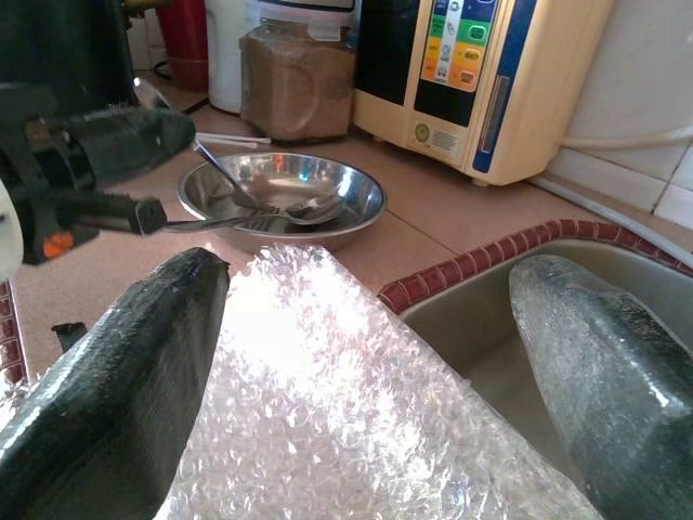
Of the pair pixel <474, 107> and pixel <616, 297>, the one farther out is pixel <474, 107>.
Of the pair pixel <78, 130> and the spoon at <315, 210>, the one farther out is the spoon at <315, 210>.
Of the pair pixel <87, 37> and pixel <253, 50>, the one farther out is pixel <253, 50>.
